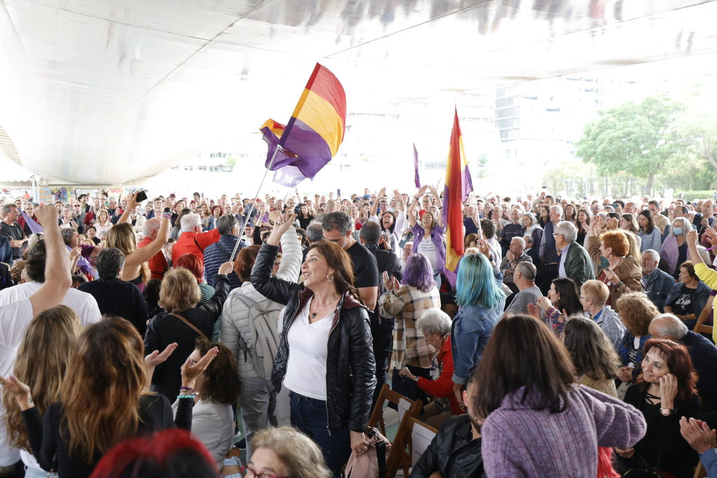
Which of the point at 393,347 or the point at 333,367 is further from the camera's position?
the point at 393,347

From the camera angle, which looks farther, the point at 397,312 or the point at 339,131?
the point at 339,131

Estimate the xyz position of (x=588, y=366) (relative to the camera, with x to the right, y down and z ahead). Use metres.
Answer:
(1.37, 0.76, 3.22)

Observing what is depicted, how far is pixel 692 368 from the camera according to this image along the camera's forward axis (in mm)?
3084

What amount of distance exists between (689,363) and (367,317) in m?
1.84

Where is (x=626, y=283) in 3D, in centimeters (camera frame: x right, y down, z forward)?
(275, 46, 556)

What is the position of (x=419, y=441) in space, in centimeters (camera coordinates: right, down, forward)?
(36, 118, 315)

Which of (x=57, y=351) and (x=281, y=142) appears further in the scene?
(x=281, y=142)

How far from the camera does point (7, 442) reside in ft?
8.82

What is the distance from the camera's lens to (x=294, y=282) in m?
3.87

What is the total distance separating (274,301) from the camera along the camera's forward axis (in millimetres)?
3732

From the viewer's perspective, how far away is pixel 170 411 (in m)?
2.06

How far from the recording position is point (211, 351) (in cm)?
250

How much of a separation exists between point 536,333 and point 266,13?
15.5 feet

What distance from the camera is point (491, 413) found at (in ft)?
5.92

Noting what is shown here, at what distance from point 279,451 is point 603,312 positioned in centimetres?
334

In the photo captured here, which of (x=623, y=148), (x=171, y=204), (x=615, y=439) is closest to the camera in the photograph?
(x=615, y=439)

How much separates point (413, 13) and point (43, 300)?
4.38m

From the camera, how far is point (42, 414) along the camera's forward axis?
2.29 metres

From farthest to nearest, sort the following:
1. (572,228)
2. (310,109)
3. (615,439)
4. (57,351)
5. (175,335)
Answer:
1. (572,228)
2. (310,109)
3. (175,335)
4. (57,351)
5. (615,439)

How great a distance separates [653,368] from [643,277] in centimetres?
369

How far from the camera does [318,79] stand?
539 cm

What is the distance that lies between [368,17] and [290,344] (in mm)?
3957
